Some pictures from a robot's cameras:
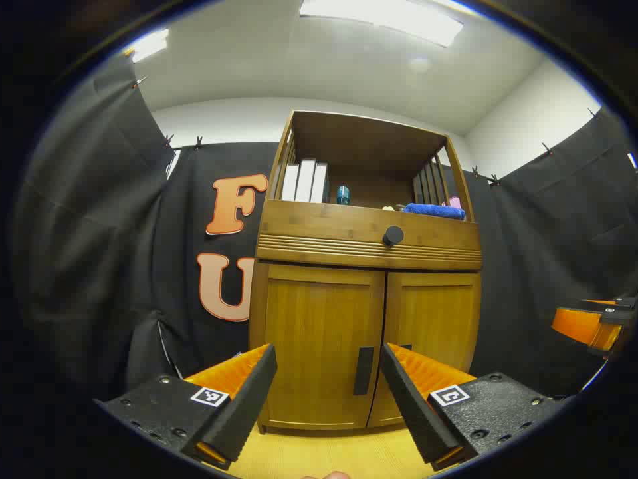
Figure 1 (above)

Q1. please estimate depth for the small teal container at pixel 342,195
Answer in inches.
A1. 29.3in or so.

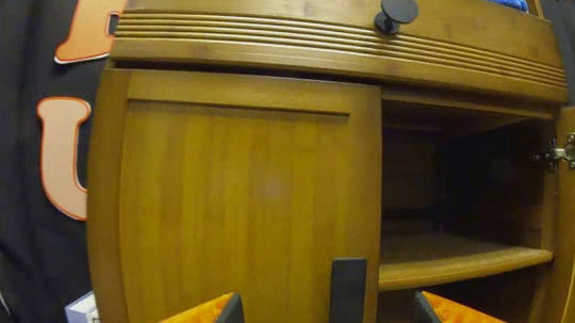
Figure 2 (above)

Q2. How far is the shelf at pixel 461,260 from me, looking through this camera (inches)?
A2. Somewhere near 14.3in.

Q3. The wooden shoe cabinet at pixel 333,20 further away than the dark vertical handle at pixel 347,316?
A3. Yep

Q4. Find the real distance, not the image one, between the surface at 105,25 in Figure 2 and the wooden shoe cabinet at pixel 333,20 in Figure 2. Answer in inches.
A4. Approximately 23.6in.

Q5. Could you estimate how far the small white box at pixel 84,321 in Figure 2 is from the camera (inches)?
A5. 14.6in.

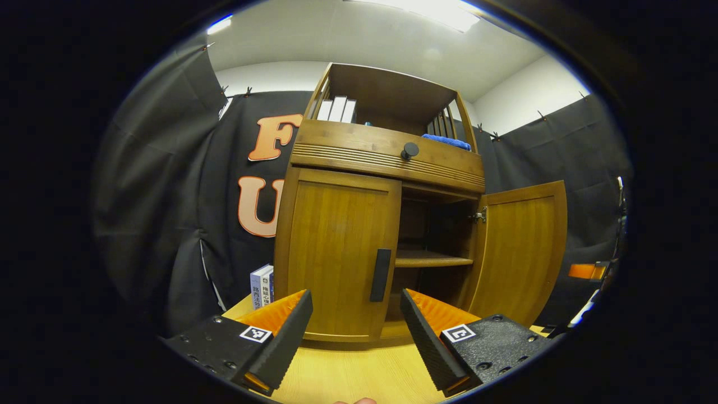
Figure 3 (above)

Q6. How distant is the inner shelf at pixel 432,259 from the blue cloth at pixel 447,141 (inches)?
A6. I'd say 15.9in.

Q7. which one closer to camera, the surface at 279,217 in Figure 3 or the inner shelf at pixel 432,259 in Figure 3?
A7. The surface at 279,217 in Figure 3 sits closer.

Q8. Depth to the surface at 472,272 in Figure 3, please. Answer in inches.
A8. About 16.3in.

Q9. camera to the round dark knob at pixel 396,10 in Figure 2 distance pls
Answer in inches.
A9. It's 11.1in away.

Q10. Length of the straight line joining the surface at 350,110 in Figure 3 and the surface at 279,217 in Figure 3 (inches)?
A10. Roughly 17.7in.

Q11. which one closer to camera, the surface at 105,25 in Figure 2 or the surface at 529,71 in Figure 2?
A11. Pretty sure it's the surface at 529,71 in Figure 2.

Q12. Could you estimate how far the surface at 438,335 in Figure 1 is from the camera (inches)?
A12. Its depth is about 15.6in.

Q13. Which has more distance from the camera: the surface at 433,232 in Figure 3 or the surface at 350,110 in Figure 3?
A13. That's the surface at 433,232 in Figure 3.

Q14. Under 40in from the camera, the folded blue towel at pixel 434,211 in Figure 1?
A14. Yep

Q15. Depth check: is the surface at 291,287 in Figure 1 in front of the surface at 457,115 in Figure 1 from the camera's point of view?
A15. Yep

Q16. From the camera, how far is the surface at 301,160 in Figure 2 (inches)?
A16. Approximately 11.9in.

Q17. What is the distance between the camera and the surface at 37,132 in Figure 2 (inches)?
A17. Approximately 24.7in.

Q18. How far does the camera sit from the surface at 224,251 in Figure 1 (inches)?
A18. Maybe 31.0in.

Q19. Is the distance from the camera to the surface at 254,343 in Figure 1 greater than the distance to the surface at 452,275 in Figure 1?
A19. Nope

